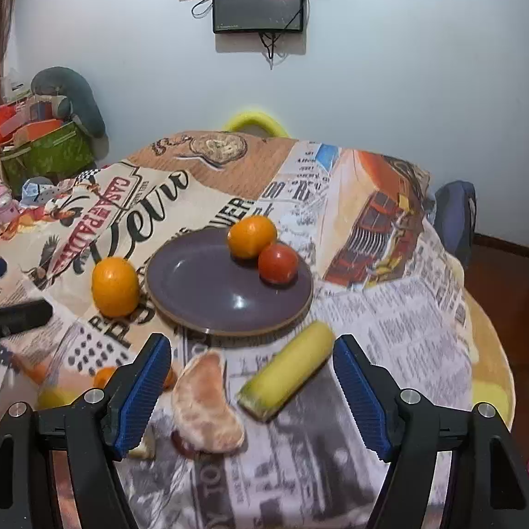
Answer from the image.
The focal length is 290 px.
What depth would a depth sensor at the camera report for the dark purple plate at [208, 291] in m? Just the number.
0.325
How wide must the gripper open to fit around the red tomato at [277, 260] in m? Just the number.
0.047
